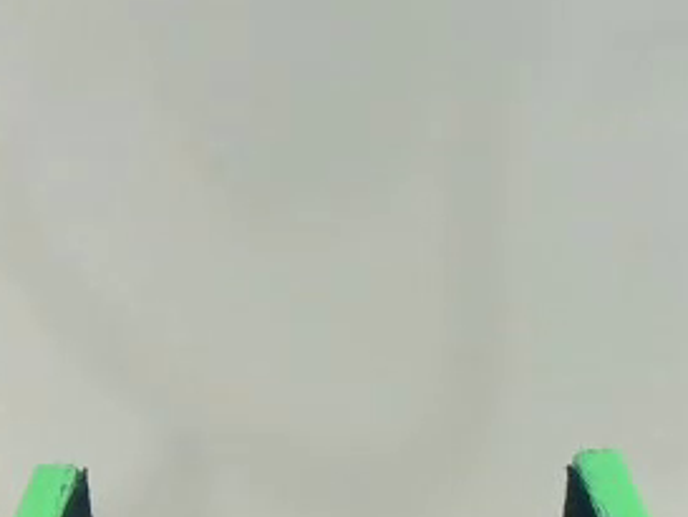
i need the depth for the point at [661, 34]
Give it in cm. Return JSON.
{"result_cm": 38.6}
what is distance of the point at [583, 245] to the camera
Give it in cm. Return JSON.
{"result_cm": 35.8}
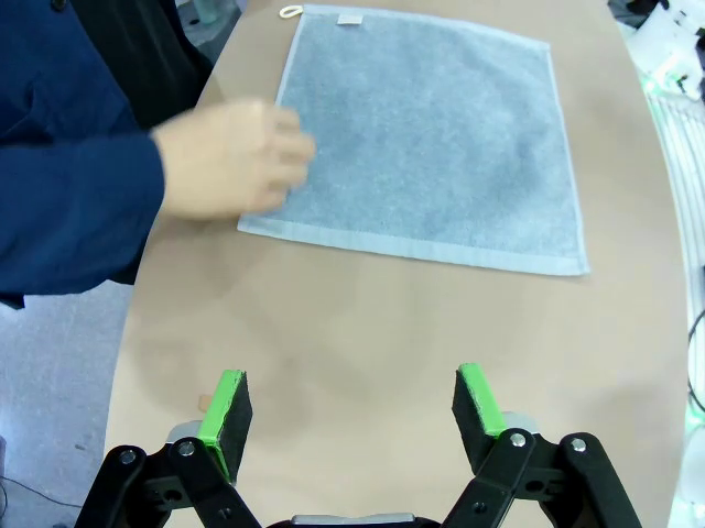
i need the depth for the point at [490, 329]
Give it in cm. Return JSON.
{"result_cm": 34.1}
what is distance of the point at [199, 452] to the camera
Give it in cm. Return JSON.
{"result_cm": 9.1}
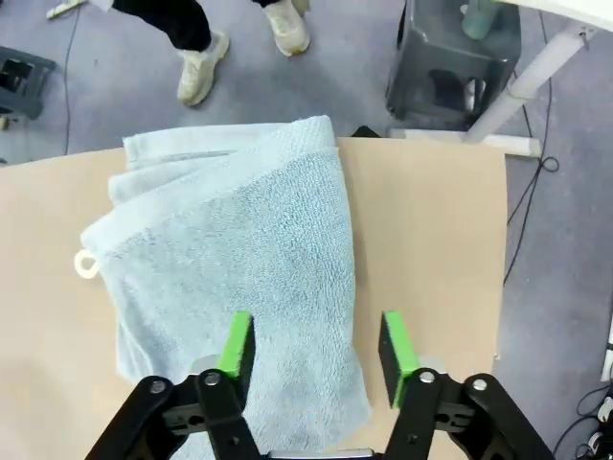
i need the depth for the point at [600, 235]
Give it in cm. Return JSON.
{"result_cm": 91.8}
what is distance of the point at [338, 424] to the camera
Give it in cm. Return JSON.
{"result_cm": 17.4}
